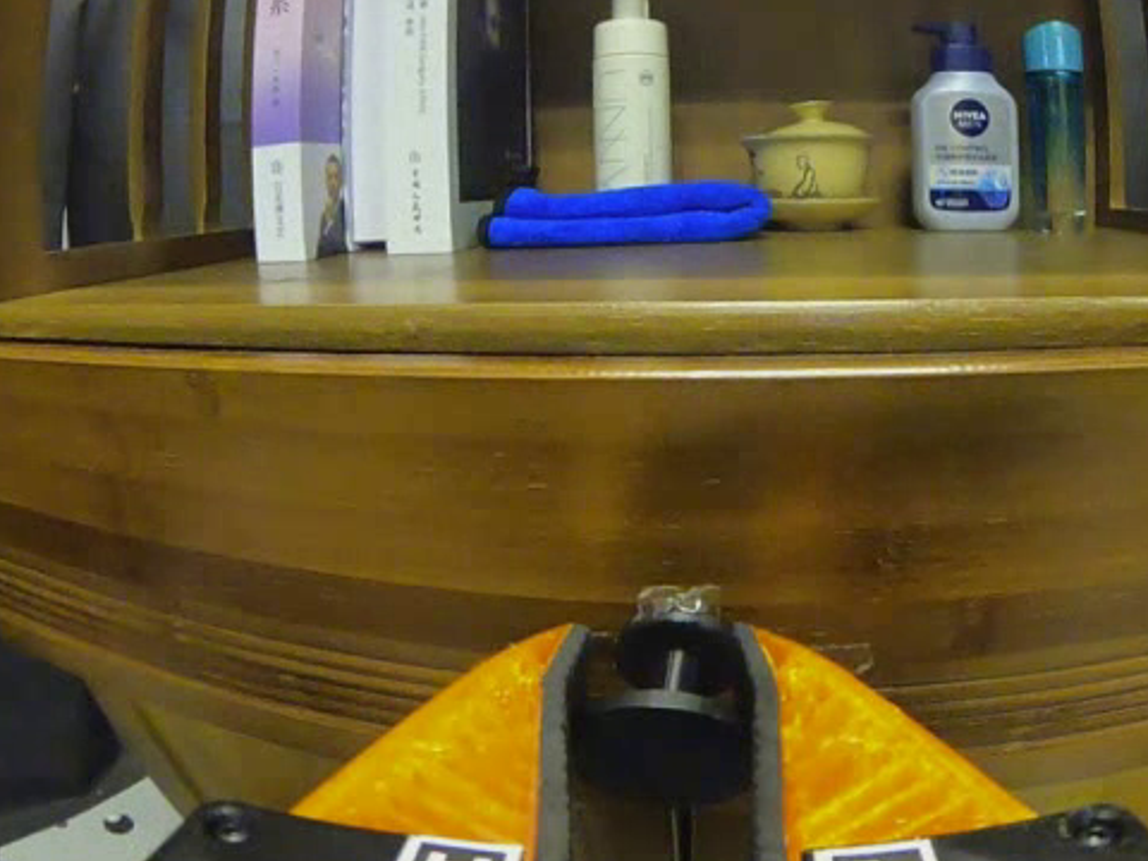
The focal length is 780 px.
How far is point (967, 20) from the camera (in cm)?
48.4
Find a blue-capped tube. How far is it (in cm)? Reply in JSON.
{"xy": [1053, 120], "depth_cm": 41.4}
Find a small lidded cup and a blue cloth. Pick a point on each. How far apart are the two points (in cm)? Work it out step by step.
Small lidded cup: pixel (811, 159), depth ≈ 42.9 cm
Blue cloth: pixel (630, 211), depth ≈ 37.5 cm
Offset across the image ≈ 10.8 cm
Depth offset = 42.9 − 37.5 = 5.4 cm
Total distance = √(offset across the image² + depth offset²) = √(10.8² + 5.4²) = 12.1 cm
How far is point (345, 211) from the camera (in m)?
0.385
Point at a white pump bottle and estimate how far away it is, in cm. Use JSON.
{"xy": [630, 72], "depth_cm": 41.8}
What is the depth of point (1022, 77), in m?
0.482
